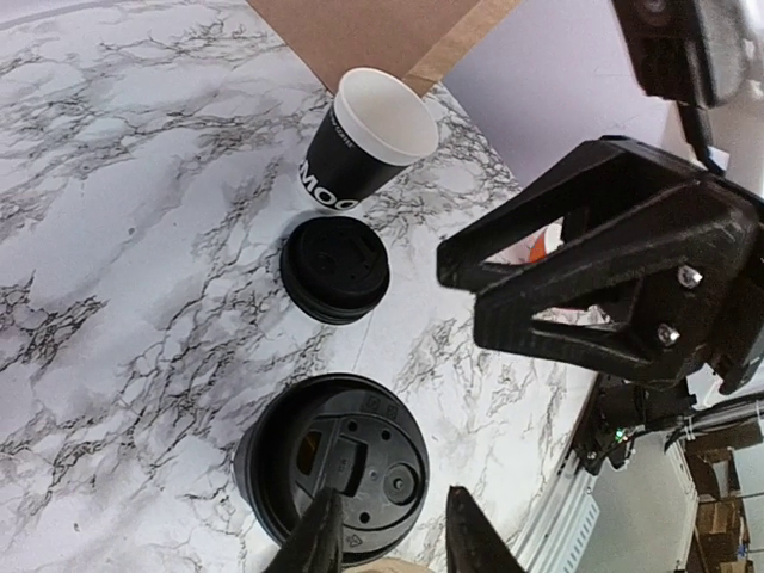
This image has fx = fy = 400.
To line up with the black lid at <336, 271>, the gripper must shift left.
To be level with the black lid at <336, 271>, the gripper must still advance 8 in.
